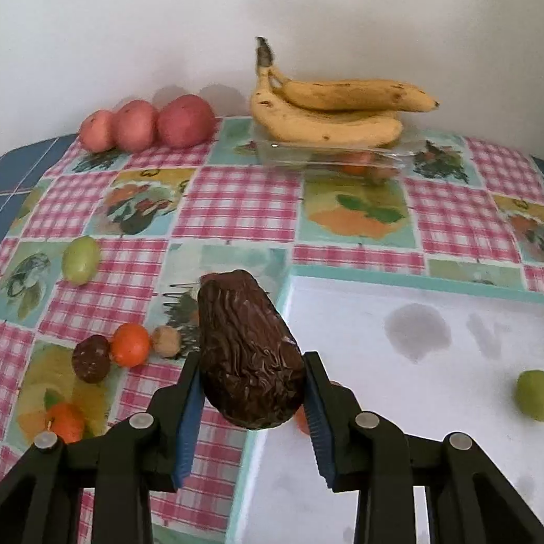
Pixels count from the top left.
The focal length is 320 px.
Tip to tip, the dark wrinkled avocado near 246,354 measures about 5.4 cm.
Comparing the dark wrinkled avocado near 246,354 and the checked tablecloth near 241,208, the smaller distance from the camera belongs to the dark wrinkled avocado.
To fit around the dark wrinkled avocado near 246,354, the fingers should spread 3.3 cm.
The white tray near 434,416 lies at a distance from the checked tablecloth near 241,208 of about 25.8 cm.
